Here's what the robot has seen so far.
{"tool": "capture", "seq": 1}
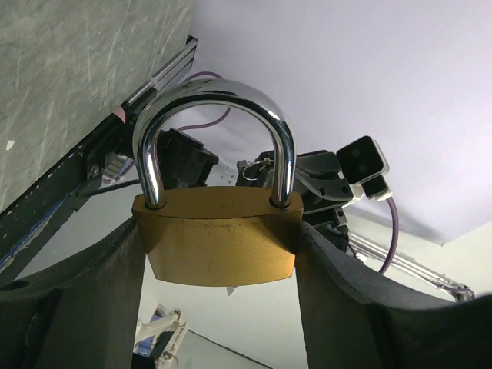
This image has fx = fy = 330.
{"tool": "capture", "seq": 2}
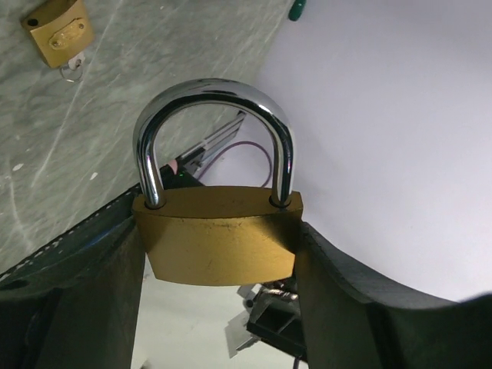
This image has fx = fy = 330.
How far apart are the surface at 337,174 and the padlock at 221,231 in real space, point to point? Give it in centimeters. 68.5 cm
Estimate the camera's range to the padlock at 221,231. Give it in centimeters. 11.9 cm
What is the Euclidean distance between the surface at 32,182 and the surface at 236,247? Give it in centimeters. 22.8 cm
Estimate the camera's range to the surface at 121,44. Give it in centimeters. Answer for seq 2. 26.1 cm
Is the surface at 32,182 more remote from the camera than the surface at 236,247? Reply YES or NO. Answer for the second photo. YES
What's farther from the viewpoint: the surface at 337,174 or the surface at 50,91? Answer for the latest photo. The surface at 337,174
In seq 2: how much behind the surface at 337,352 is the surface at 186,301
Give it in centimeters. 145.4 cm
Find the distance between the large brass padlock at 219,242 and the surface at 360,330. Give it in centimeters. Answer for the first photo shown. 6.1 cm
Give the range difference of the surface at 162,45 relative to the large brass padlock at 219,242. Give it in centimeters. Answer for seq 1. 40.7 cm
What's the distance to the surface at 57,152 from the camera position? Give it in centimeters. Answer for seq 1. 36.7 cm
